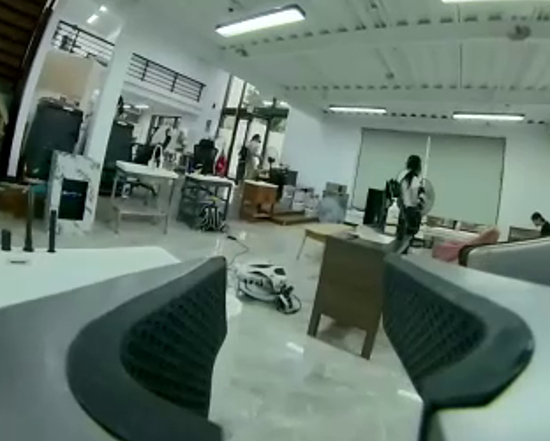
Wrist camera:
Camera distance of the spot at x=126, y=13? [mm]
Approx. 2509 mm.
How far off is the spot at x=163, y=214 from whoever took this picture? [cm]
Approx. 362.2 cm.
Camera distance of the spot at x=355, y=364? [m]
Approx. 1.738 m.
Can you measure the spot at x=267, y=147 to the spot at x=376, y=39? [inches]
Approx. 131.2 in.
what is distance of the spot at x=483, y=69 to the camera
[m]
Approx. 2.487 m.
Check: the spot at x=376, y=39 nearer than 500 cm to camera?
Yes.
